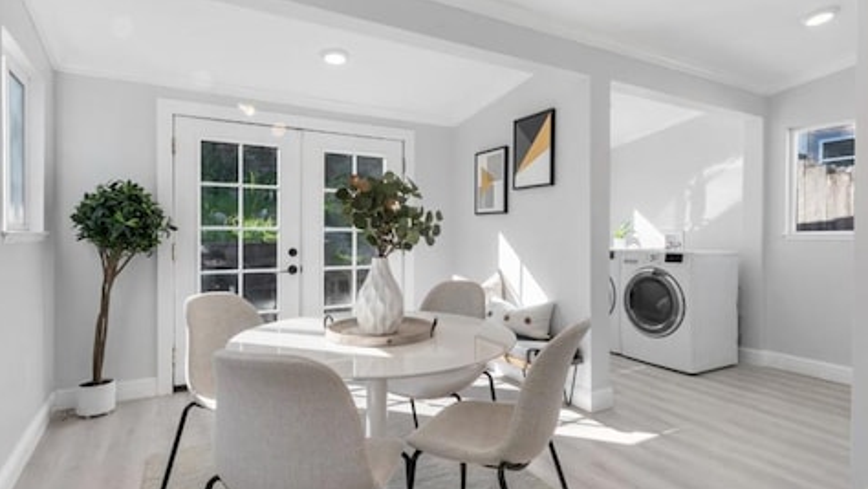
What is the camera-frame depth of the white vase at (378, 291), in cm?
181.6
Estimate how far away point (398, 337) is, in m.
1.81
